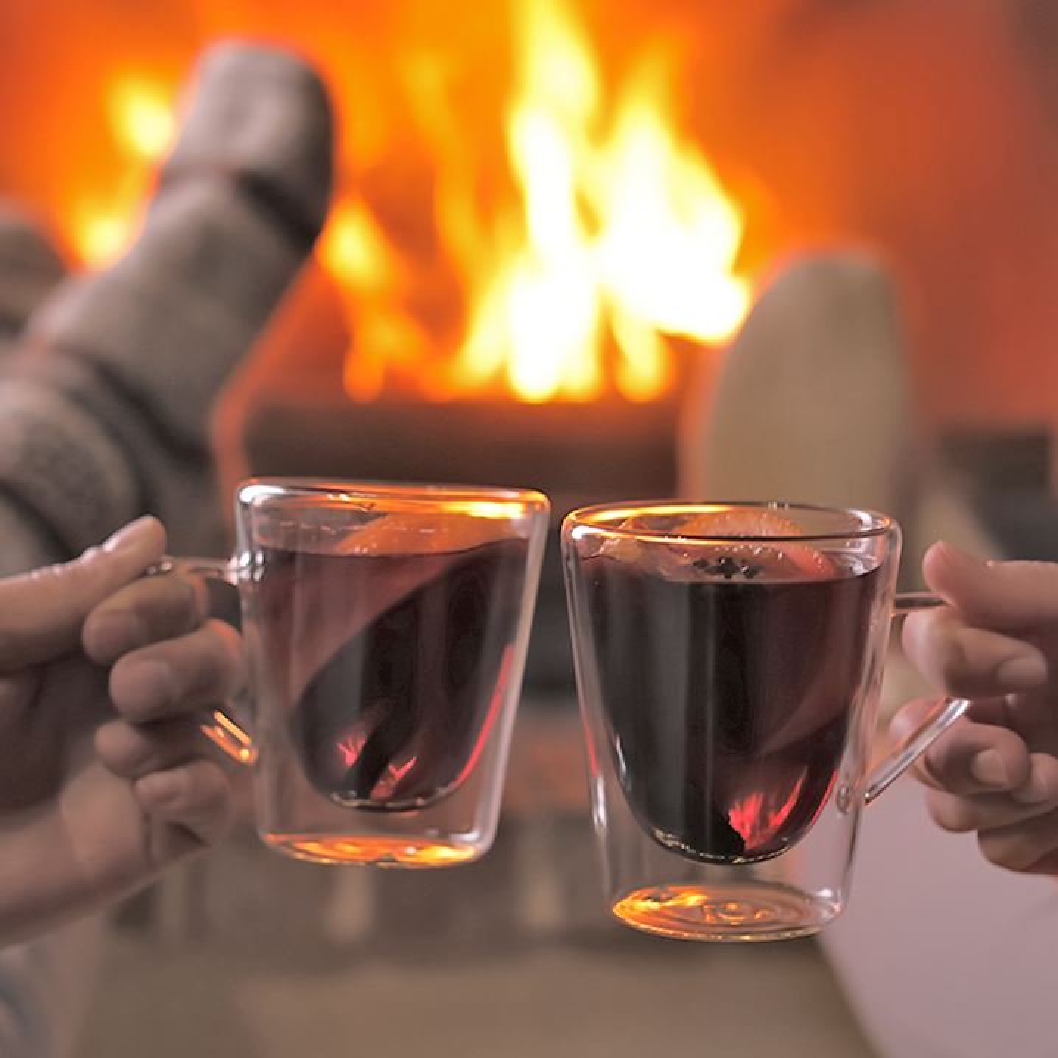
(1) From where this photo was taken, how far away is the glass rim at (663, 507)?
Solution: Approximately 59.9 centimeters
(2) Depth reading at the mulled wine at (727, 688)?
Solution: Approximately 57.6 centimeters
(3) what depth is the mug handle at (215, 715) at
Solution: Approximately 66.2 centimeters
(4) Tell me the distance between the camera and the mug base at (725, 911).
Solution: Approximately 61.5 centimeters
